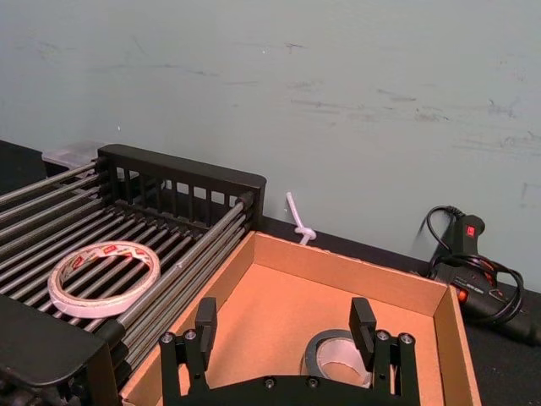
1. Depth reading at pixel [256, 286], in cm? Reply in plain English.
33.8 cm or so.
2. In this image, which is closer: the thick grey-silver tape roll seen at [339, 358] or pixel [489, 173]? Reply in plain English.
The closer one is the thick grey-silver tape roll seen at [339, 358].
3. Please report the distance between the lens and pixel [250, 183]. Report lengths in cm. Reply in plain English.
34.7 cm.
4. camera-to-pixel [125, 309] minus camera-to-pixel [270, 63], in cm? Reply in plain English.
About -11.6 cm.
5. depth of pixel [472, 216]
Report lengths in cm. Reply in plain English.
It's about 36.4 cm away.
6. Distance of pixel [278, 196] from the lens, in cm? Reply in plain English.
Roughly 45.5 cm from the viewpoint.
